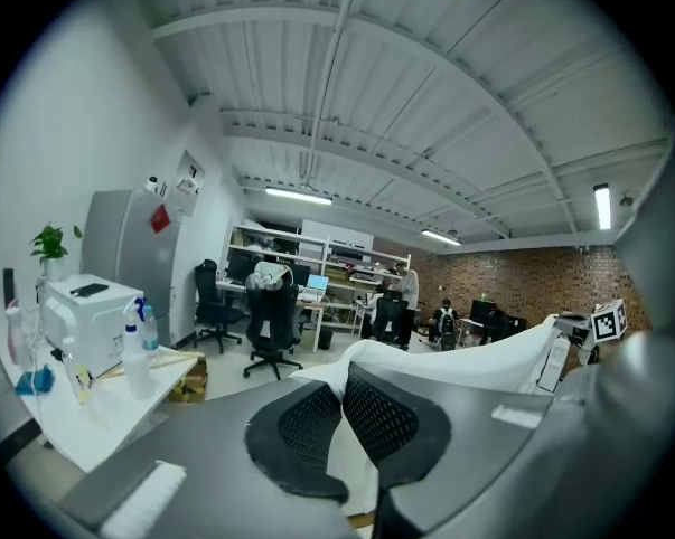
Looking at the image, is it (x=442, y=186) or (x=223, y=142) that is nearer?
(x=223, y=142)

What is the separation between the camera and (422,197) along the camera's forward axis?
2.732m

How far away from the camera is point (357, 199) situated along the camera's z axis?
340.6cm

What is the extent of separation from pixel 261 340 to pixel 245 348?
2.733ft

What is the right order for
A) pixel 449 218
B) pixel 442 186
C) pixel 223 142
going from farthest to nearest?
1. pixel 449 218
2. pixel 442 186
3. pixel 223 142

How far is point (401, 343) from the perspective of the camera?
296.9 cm

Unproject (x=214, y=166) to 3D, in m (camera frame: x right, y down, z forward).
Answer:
(-1.509, -1.308, 1.638)

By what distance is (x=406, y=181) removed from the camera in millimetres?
2185

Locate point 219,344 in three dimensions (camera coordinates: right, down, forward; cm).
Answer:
(-145.8, 92.7, 171.8)

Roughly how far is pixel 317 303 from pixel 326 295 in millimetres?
1003

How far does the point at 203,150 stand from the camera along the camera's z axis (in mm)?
1328

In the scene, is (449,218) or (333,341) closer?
(333,341)

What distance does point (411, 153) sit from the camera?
1807 mm

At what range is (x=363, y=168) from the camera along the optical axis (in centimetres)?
234.4

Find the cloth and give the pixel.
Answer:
(441, 370)

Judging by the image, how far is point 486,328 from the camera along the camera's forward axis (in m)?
2.168

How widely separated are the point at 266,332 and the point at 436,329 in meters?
3.373

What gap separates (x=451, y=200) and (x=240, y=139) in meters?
3.132
